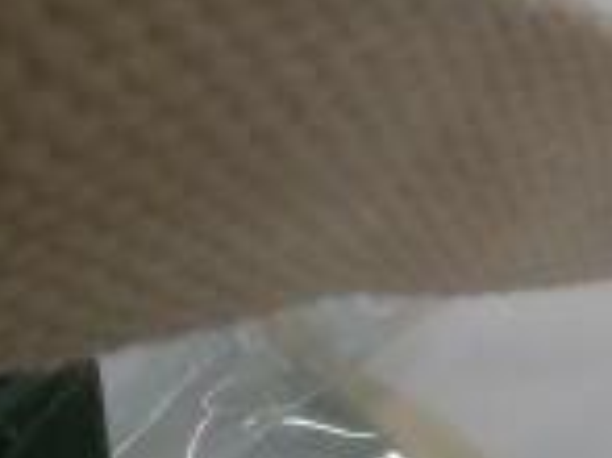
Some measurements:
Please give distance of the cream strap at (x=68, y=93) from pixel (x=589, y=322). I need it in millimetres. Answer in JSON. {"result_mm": 205}
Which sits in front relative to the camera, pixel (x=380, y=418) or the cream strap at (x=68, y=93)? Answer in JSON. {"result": "cream strap at (x=68, y=93)"}
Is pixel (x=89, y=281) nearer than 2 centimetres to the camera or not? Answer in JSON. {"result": false}
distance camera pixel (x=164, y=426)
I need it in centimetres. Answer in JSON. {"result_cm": 18.2}
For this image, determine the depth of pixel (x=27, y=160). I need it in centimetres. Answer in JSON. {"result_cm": 3.6}
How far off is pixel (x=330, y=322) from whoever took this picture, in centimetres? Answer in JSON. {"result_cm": 21.7}
